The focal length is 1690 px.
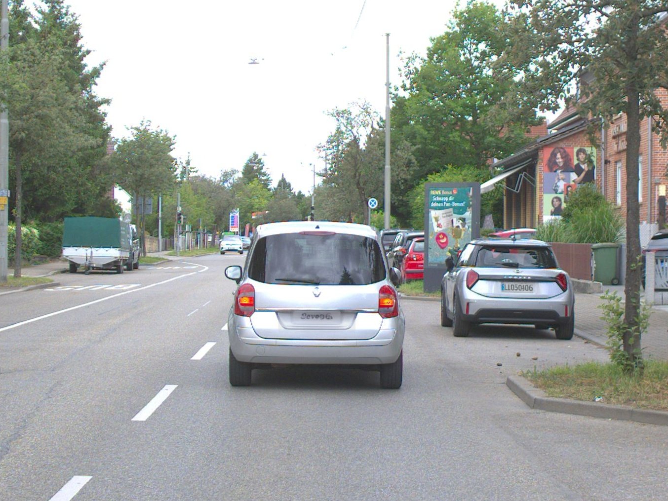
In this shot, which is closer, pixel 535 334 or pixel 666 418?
pixel 666 418

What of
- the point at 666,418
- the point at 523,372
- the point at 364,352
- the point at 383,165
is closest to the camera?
the point at 666,418

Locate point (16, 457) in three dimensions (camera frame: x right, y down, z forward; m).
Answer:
(-2.17, 1.40, 11.51)

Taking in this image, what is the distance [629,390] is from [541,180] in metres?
53.5

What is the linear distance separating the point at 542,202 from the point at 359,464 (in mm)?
56175

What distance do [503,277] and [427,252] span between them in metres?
19.0

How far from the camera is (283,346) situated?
15.1 m

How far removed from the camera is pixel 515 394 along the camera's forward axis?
16.0m

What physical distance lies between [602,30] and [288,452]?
17.0ft

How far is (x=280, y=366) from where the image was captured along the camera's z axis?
15.1 meters

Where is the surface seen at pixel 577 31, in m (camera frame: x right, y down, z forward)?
(2.17, -1.93, 15.07)

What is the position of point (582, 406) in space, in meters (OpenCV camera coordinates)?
(2.07, 1.30, 14.16)

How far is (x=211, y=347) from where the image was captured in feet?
71.2

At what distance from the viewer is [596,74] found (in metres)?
16.1

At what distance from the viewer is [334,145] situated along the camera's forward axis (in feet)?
259

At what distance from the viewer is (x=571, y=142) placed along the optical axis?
63604 mm

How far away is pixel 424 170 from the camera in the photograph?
79.9 m

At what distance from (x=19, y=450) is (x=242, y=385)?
486 centimetres

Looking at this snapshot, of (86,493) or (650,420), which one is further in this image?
(650,420)

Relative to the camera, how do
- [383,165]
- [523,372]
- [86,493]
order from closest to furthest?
[86,493]
[523,372]
[383,165]

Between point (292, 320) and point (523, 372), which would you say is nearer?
point (292, 320)

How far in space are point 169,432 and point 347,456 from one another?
188 centimetres

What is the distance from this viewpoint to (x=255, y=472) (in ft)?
35.2
